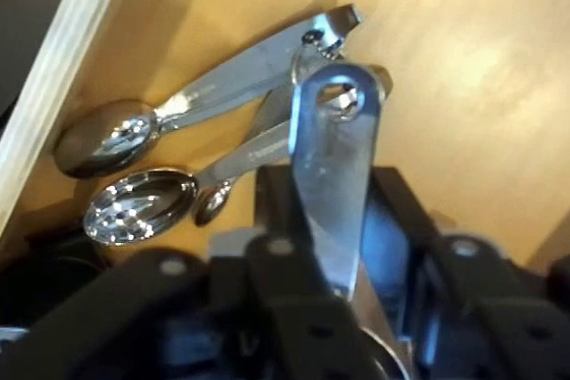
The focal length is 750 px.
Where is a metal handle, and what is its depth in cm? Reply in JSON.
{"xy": [252, 72], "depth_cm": 29.9}
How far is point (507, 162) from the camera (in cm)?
31.1
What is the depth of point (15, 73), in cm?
49.6
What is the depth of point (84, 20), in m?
0.234
